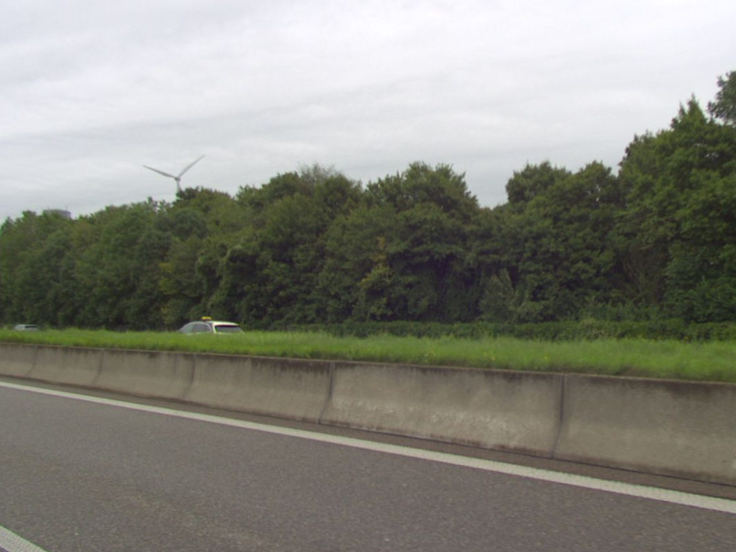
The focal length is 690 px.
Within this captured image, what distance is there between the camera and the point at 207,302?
2729 inches

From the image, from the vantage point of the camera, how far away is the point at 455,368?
25.9 feet

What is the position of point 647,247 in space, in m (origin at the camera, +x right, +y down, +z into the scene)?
(17.17, -1.69, 41.50)

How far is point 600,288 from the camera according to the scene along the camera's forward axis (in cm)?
4116

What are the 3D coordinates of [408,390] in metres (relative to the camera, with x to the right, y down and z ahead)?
(0.48, 1.33, 8.22)

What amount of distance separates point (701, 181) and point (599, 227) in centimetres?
1048

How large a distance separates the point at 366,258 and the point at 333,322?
5867 mm

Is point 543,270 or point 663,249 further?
point 543,270

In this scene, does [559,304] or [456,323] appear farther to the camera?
[456,323]

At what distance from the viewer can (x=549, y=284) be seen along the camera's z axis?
43065 mm

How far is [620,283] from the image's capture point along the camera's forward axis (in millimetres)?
42566

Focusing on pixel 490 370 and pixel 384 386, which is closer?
pixel 490 370

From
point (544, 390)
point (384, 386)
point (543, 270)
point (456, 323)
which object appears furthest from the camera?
point (456, 323)

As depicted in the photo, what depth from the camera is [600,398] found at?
21.1 feet

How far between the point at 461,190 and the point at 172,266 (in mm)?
32354

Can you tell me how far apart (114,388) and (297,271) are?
44914 mm

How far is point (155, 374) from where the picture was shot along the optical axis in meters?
12.6

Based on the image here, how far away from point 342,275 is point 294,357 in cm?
4466

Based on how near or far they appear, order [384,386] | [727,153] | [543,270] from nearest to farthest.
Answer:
[384,386], [727,153], [543,270]

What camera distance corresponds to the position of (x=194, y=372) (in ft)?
38.2

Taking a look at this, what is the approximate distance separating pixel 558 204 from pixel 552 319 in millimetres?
7474

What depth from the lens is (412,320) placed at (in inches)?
2049

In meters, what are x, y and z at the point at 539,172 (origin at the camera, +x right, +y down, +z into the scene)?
(12.25, -7.21, 48.84)
